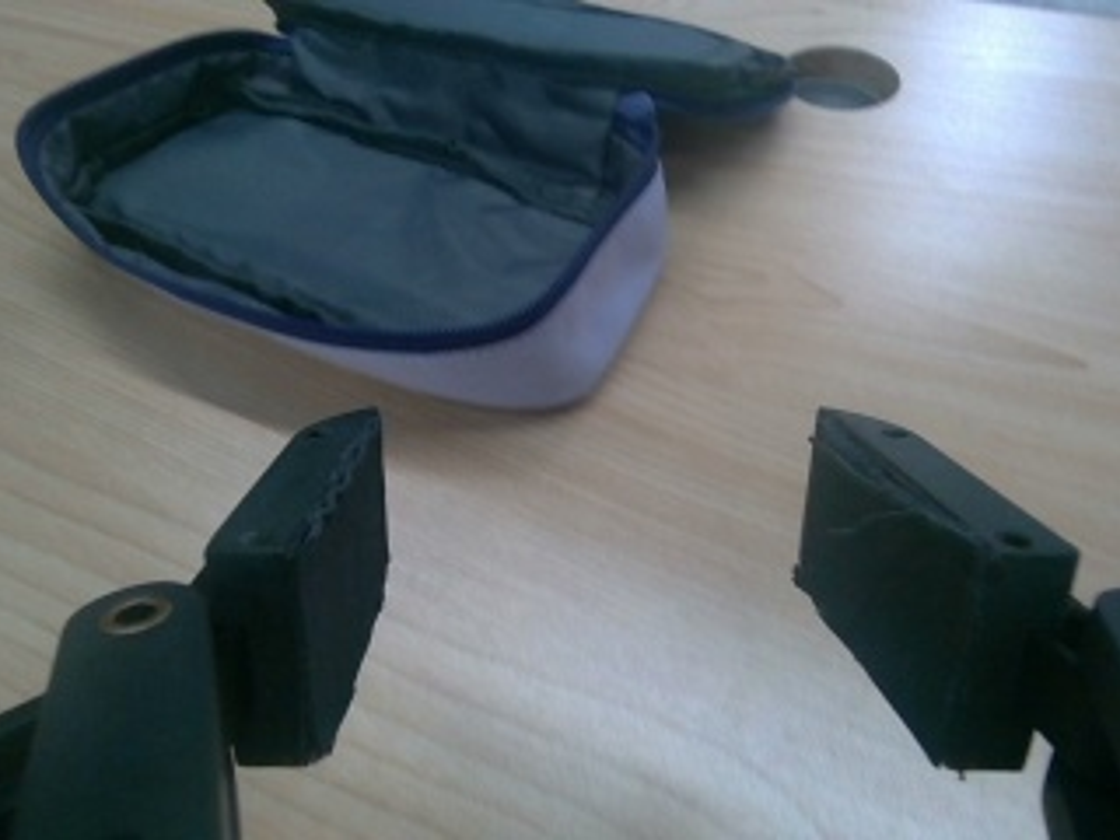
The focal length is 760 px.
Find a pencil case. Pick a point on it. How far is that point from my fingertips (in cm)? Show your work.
Where the fingertips would meet: at (590, 463), depth ≈ 11.2 cm
Pencil case: at (369, 180), depth ≈ 28.6 cm
Forward = object depth - fingertip depth = 28.6 - 11.2 = 17.4 cm
Right of the fingertips ≈ -6.9 cm
Down from the fingertips ≈ -9.6 cm
Distance = √(forward² + right² + down²) = √(17.4² + (-6.9)² + (-9.6)²) = 21.0 cm
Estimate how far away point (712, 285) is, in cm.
25.5
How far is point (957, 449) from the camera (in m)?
0.212
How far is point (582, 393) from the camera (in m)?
0.224
